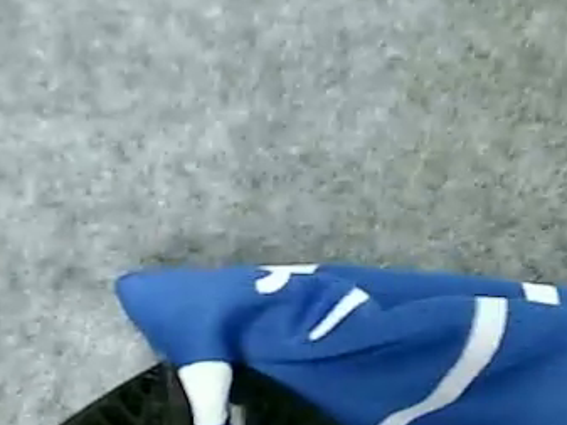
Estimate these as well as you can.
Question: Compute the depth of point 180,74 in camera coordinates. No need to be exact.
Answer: The depth is 11 cm.

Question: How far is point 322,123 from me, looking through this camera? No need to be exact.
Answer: It's roughly 11 cm from the lens.

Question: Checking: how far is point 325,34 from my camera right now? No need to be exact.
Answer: That's 11 cm.

